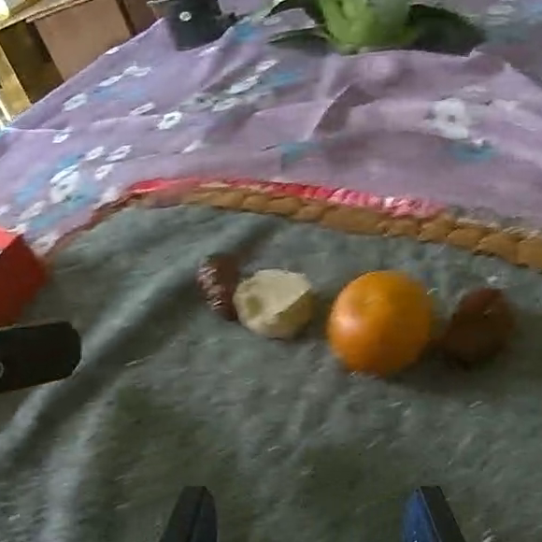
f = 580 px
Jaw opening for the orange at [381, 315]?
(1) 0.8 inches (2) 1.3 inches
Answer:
2
